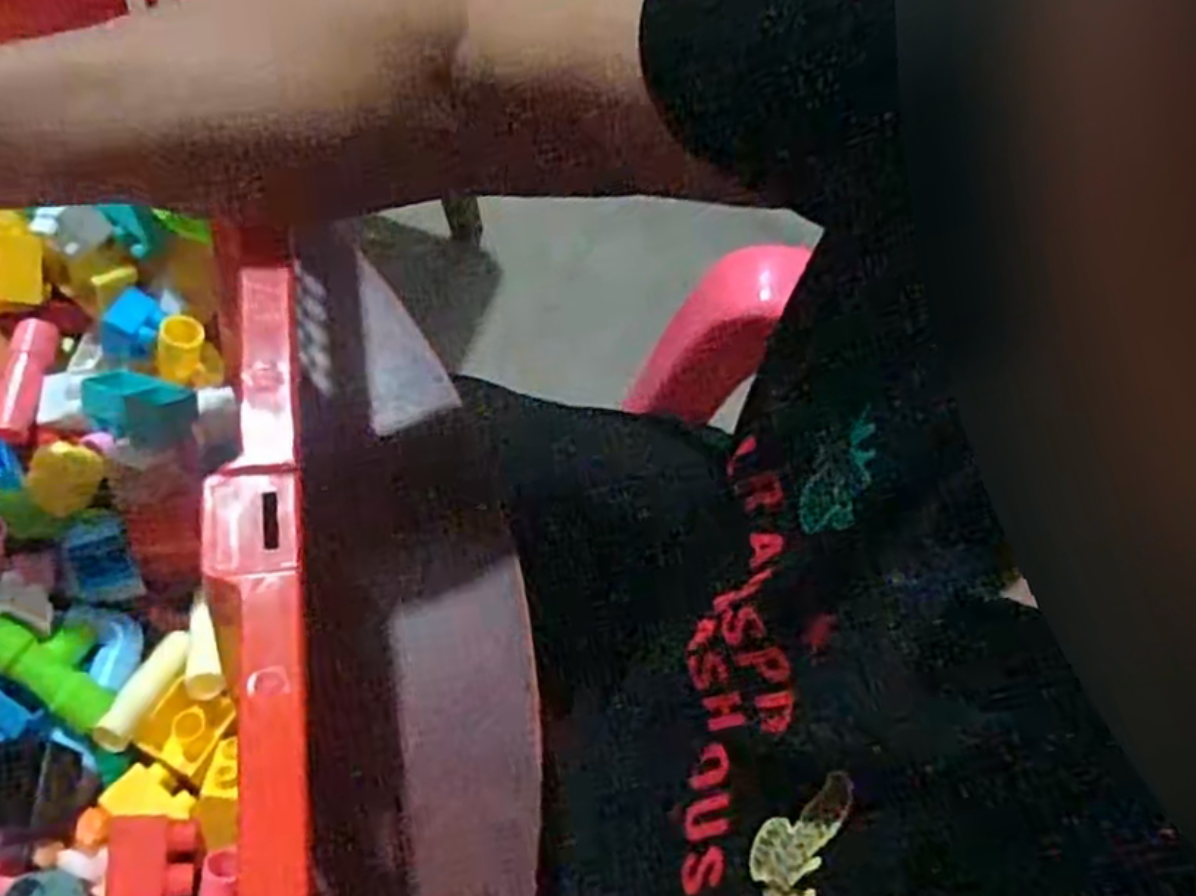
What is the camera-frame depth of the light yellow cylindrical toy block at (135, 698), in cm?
38.4
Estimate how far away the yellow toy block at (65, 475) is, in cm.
39.7
